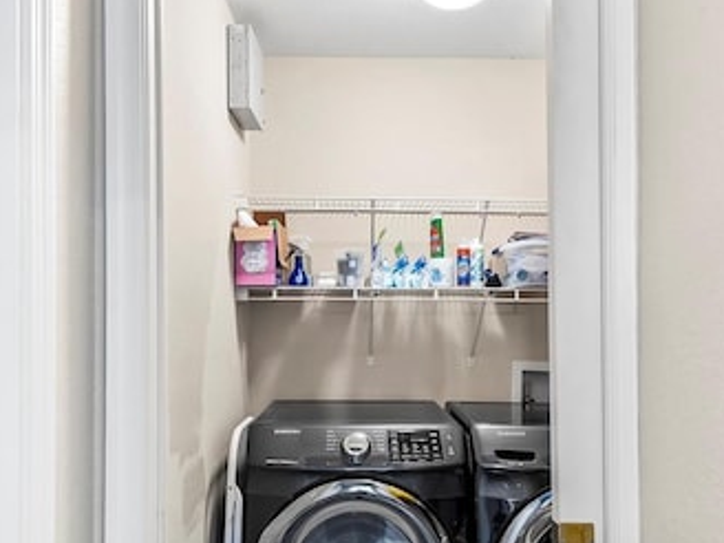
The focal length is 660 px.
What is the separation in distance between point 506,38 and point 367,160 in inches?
28.2

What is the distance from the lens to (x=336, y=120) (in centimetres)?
281

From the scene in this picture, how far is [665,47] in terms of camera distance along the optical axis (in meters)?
1.04

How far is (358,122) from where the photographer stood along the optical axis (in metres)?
2.82

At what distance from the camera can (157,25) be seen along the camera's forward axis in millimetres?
1186

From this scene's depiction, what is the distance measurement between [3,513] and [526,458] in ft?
4.96

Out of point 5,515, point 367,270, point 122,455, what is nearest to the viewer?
point 5,515

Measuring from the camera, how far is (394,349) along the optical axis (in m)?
2.74

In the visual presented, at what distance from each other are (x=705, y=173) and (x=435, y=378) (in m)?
1.94

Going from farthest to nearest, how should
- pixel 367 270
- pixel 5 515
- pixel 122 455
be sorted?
1. pixel 367 270
2. pixel 122 455
3. pixel 5 515

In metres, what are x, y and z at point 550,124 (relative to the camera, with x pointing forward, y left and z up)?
(1.19, -0.33, 0.25)

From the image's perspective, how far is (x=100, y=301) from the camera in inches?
42.8

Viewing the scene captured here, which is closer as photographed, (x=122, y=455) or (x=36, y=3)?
(x=36, y=3)

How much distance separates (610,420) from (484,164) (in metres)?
1.86

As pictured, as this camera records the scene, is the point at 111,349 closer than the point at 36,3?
No

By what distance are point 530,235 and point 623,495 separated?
4.74 ft

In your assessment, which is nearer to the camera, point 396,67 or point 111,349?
point 111,349

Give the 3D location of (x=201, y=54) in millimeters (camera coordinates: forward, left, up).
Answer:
(1931, 460, 617)

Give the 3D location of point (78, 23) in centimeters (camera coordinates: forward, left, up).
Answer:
(105, 44, 38)

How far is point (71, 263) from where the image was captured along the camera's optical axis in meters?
0.99

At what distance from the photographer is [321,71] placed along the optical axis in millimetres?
2820

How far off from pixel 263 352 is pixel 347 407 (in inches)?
17.7

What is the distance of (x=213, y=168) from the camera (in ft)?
6.64
